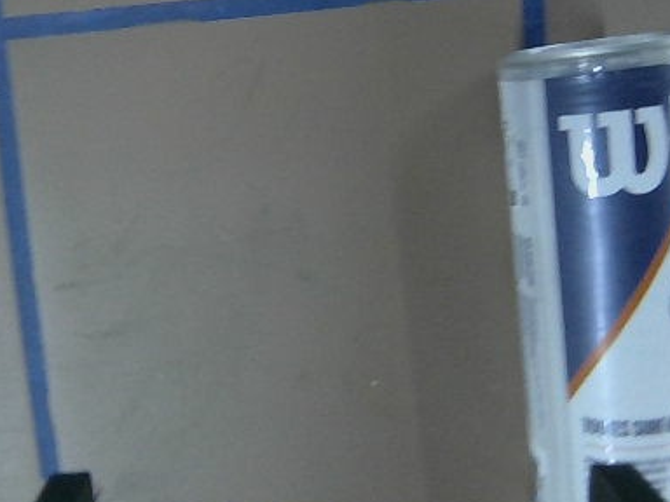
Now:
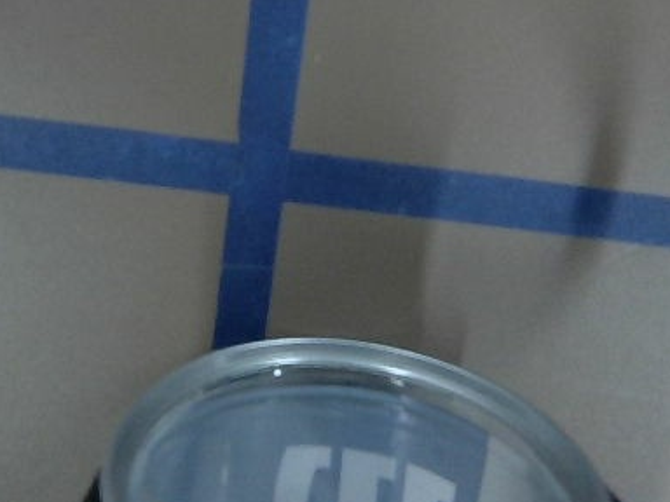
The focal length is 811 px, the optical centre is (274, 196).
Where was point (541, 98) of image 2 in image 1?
out of view
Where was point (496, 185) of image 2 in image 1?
out of view
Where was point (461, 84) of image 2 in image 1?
out of view
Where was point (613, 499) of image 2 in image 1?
on the gripper
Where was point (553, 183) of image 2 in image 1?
out of view
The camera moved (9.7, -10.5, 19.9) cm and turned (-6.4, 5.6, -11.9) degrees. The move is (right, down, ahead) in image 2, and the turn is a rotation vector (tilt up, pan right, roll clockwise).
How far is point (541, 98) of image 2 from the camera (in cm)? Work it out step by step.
Match in image 1: out of view, so can't triangulate
Depth ≈ 14.5 cm
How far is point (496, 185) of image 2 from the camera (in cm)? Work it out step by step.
Match in image 1: out of view, so can't triangulate
Depth ≈ 15.0 cm
